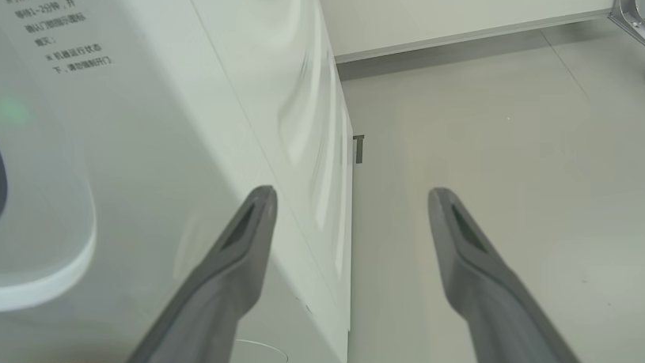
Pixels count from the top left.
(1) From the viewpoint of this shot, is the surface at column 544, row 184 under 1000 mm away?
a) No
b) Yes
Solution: b
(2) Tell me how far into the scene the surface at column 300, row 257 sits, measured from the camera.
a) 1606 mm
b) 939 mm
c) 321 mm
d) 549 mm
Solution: c
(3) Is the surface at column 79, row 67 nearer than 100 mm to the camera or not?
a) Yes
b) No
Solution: b
